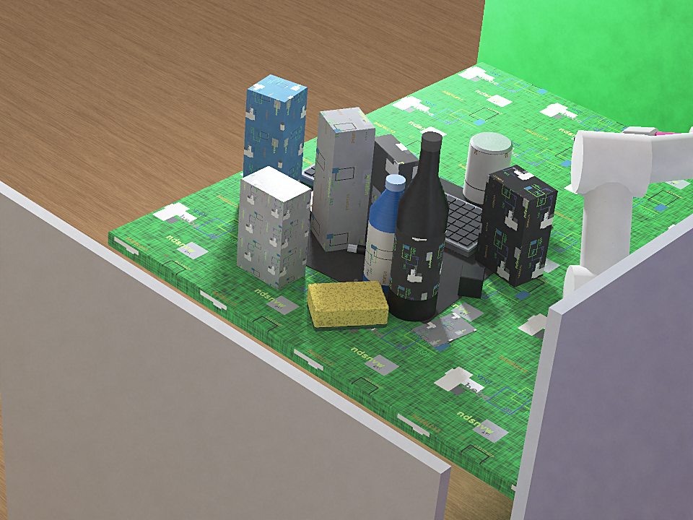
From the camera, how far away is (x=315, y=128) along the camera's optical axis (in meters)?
4.396

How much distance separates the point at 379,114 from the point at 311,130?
4.911 feet

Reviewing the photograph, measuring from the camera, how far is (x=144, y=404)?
2194 mm

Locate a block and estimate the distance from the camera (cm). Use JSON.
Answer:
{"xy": [471, 281], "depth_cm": 239.4}

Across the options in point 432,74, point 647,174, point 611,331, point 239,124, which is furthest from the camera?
point 432,74

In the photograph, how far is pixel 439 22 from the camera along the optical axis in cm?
507.5

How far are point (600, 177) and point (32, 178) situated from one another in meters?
2.203

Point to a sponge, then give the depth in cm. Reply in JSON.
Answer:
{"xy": [347, 305], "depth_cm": 230.2}

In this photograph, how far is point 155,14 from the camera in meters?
4.953

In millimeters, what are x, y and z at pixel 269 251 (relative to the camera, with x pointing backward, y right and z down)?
(-2368, -118, -13)

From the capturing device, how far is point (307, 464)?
197.8 cm

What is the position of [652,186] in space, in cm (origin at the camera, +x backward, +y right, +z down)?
(-275.2, 54.7, -13.1)

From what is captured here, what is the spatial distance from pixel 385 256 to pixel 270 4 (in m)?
2.865

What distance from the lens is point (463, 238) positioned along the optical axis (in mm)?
2528

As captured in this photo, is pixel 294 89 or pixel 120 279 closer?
pixel 120 279

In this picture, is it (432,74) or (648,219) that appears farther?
(432,74)

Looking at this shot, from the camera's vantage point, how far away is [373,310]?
7.563 ft

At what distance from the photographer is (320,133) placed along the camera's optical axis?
7.980 ft

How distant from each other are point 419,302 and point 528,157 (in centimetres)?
58.5
